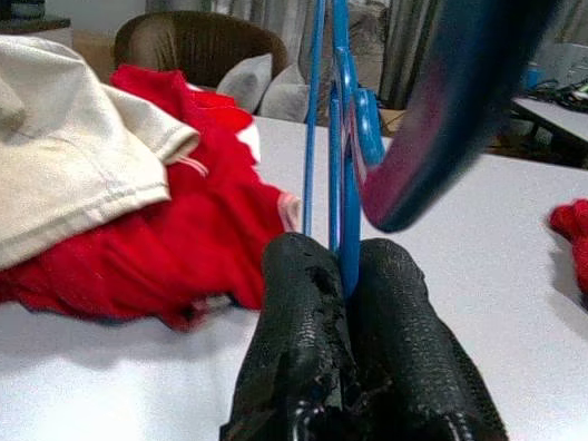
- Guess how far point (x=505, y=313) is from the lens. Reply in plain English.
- Point (x=505, y=313) has a depth from the camera of 14.0 inches.
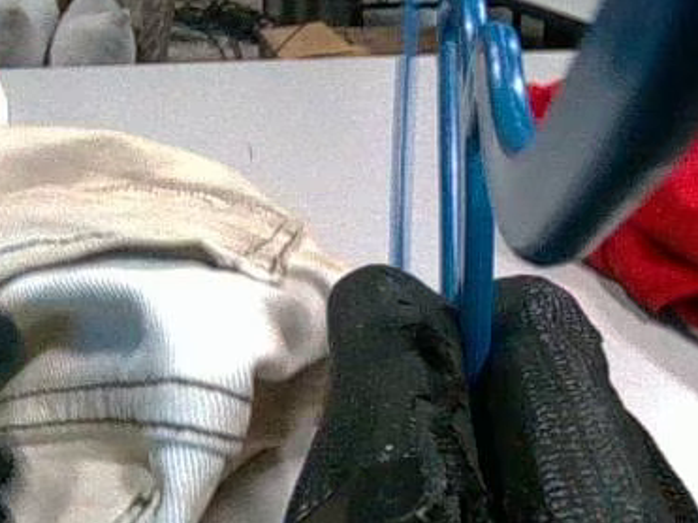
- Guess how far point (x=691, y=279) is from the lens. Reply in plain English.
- Point (x=691, y=279) has a depth from the camera of 13.6 inches.
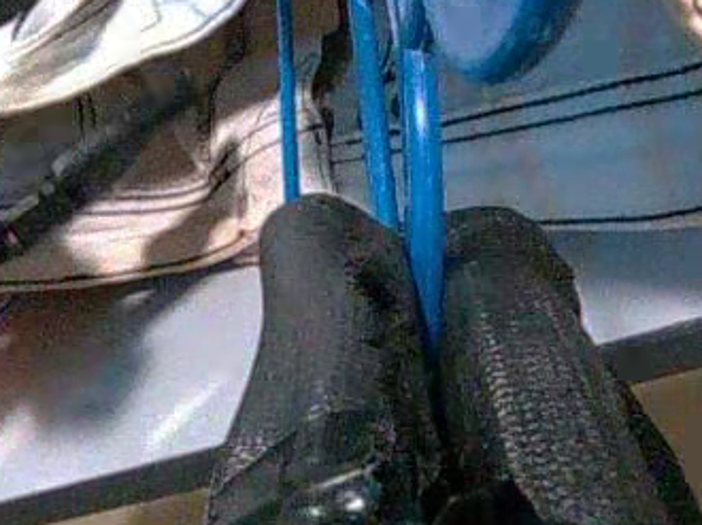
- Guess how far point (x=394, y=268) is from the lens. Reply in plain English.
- Point (x=394, y=268) has a depth from the camera of 3.1 inches.
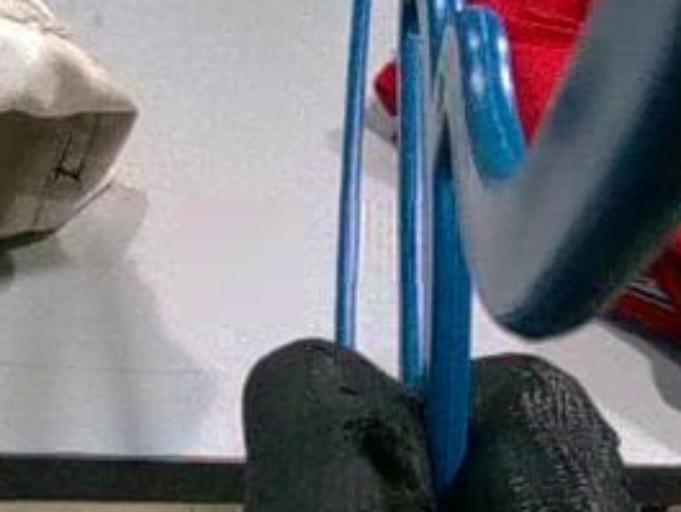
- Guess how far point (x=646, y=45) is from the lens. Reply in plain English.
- Point (x=646, y=45) has a depth from the camera of 2.2 inches.
